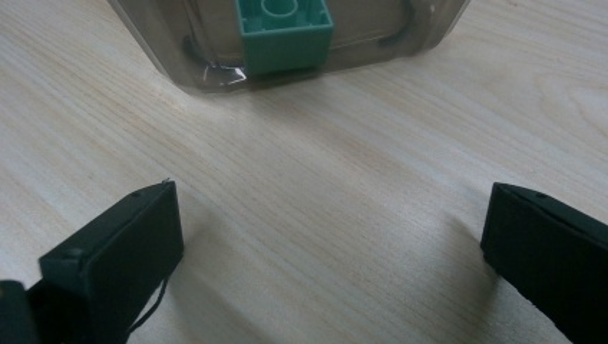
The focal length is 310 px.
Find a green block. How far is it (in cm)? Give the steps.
Location: (286, 25)
Opposite edges: (241, 38), (332, 25)
Size in pixels = √((332 − 241)² + (38 − 25)²) = 92 px
Real size ≈ 3.1 cm
Depth = focal length × real size ÷ size in pixels = 310 × 3.1 ÷ 92 = 10.4 cm
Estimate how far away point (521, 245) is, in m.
0.07
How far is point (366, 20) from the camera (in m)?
0.14
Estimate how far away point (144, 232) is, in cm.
6.7
